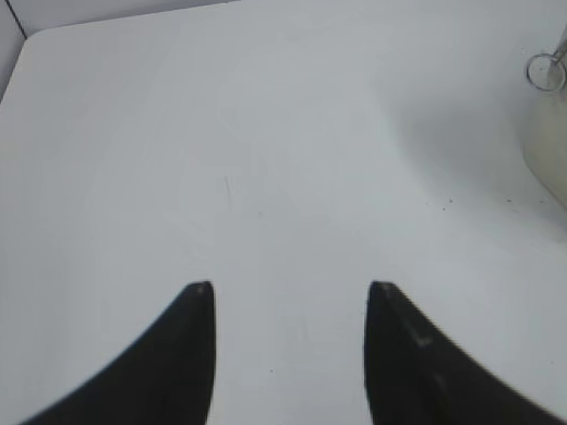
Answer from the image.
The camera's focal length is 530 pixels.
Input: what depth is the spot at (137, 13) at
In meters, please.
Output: 0.712 m
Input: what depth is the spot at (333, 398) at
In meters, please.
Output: 0.352 m
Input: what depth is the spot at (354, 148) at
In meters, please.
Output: 0.492 m
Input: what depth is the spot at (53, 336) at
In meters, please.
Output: 0.400 m
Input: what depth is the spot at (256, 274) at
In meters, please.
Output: 0.416 m
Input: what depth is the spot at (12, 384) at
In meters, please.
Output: 0.379 m
